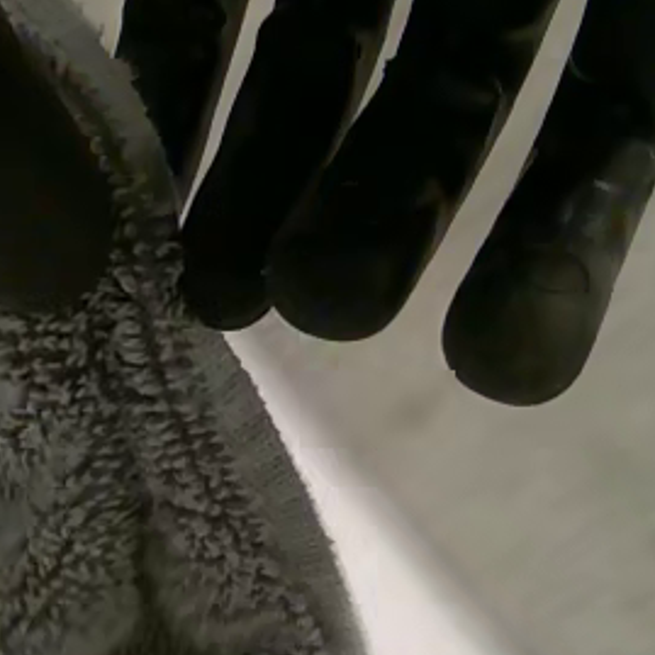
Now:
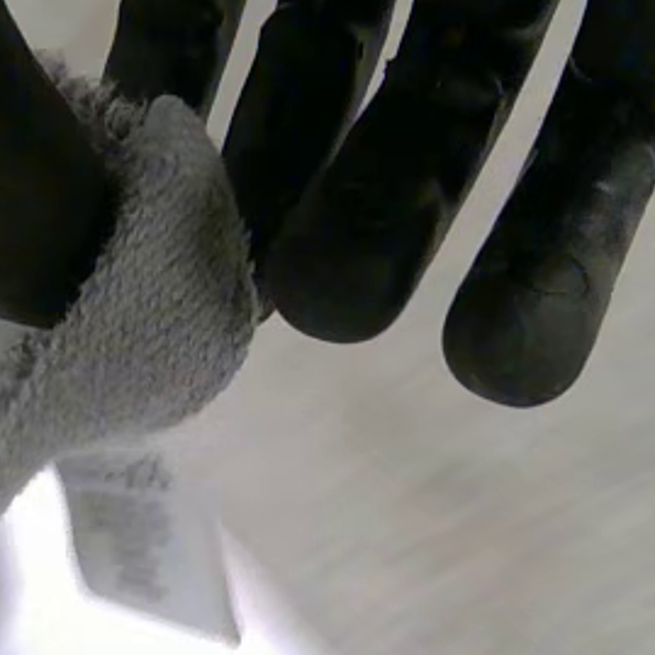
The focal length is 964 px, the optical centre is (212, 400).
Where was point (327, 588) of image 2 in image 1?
[555, 633]
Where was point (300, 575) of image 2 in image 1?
[528, 621]
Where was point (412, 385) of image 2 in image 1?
[648, 445]
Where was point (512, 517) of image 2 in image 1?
out of view
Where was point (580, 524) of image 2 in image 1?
out of view
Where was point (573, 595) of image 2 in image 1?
out of view
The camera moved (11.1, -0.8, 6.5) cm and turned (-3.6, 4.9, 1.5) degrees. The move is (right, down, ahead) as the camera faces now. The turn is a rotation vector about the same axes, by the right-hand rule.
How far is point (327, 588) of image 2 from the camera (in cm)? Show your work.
Same point in image 1: (555, 633)
Lens distortion: small
Without the rotation = (555, 633) rotated by (3.6, -4.9, -1.5) degrees = (466, 557)
Disparity in x = 466 - 327 = 139 px
Pixels from centre = 466 - 212 = 254 px
Depth = (focal length * move right - pixels from centre * move ahead) / disparity = (964 * 11.1 - 254 * 6.5) / 139 = (10700.4 - 1651) / 139 = 9049.4 / 139 = 65.1 cm
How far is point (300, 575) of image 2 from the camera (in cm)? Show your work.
Same point in image 1: (528, 621)
Lens distortion: small
Without the rotation = (528, 621) rotated by (3.6, -4.9, -1.5) degrees = (440, 547)
Disparity in x = 440 - 300 = 140 px
Pixels from centre = 440 - 212 = 228 px
Depth = (focal length * move right - pixels from centre * move ahead) / disparity = (964 * 11.1 - 228 * 6.5) / 140 = (10700.4 - 1482) / 140 = 9218.4 / 140 = 65.8 cm
